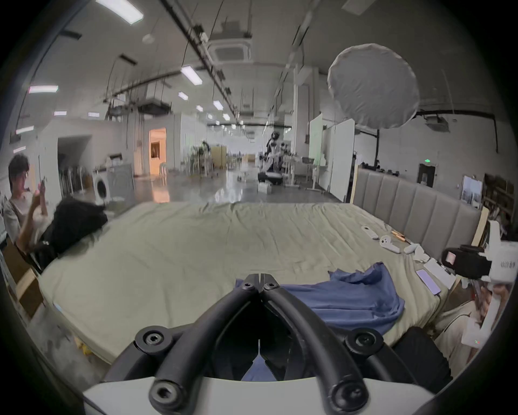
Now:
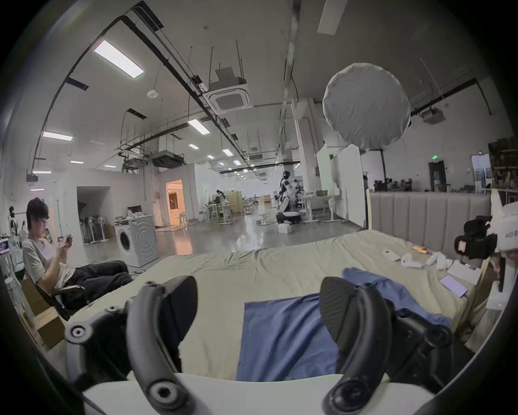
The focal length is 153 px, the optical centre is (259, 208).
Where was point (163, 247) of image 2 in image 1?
[140, 196]
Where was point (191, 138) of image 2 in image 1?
[182, 87]
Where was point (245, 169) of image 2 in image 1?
[234, 125]
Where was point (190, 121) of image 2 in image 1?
[184, 69]
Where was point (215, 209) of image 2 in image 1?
[197, 161]
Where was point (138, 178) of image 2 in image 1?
[121, 125]
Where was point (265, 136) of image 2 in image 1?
[260, 94]
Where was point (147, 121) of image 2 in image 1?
[138, 68]
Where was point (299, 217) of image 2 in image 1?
[281, 180]
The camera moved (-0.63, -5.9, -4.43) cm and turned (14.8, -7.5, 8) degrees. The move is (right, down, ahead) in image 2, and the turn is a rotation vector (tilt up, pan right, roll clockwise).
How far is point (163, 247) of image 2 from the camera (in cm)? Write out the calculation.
In image 1: (140, 196)
Lens distortion: too large to triangulate
Estimated depth ≈ 330.0 cm
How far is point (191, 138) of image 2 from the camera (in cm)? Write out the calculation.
In image 1: (182, 87)
Lens distortion: too large to triangulate
Estimated depth ≈ 723.3 cm
